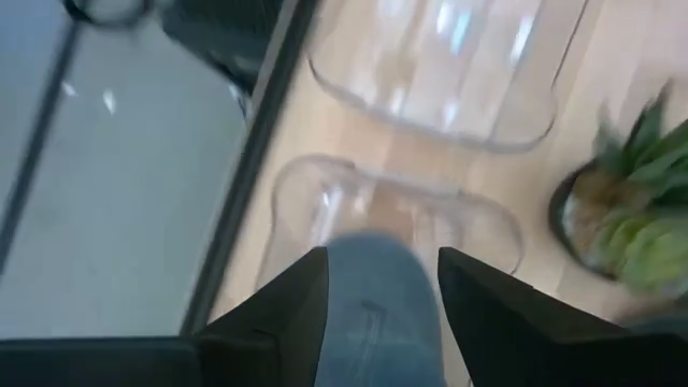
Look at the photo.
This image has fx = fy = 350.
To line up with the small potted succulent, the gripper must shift right.
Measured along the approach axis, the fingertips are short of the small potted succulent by twelve centimetres.
